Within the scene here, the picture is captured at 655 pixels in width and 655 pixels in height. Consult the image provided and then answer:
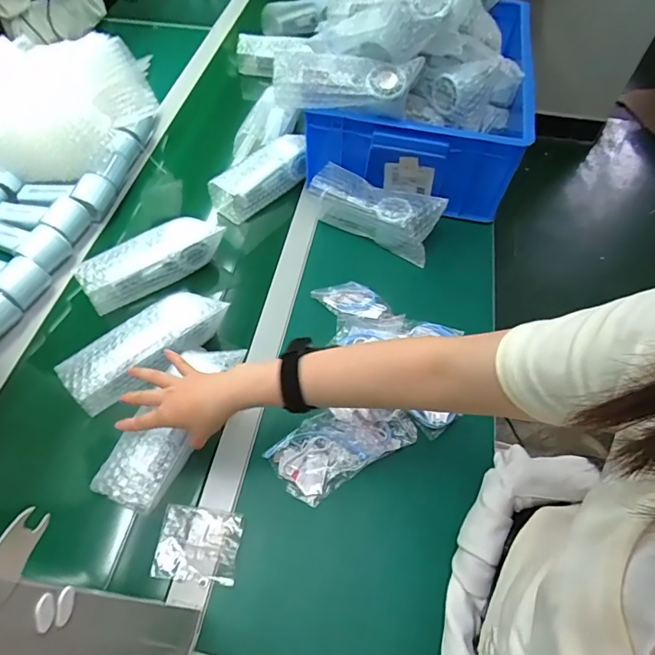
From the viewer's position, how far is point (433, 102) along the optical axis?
69.4cm

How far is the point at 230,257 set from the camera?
88.1 cm

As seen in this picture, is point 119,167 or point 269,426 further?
point 119,167

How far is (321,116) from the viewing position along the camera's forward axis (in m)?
0.680

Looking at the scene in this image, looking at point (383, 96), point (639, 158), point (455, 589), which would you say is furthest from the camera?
point (639, 158)

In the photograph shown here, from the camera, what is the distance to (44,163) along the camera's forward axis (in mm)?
737

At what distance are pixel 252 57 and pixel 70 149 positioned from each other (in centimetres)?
49.1

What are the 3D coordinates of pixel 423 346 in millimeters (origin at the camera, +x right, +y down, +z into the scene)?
(86, 17, 411)

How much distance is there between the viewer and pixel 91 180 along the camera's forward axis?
2.444ft

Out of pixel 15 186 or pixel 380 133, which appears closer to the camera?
pixel 380 133

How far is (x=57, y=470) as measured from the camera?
0.750m

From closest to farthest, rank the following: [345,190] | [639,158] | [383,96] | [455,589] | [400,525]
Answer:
[455,589] < [400,525] < [383,96] < [345,190] < [639,158]

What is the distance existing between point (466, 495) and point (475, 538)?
93 millimetres

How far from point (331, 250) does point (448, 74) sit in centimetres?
32.0

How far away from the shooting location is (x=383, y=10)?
0.612 metres

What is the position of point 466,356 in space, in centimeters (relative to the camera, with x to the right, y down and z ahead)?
(11.5, 2.4, 37.9)

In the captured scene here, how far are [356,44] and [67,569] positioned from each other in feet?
2.965

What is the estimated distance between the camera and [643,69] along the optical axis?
191.6cm

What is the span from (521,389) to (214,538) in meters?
0.380

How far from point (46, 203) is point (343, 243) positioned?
1.605ft

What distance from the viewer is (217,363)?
1.888ft

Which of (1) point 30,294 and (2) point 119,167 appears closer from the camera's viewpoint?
(1) point 30,294

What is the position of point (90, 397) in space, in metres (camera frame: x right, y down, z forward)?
(-0.281, 0.083, 0.544)
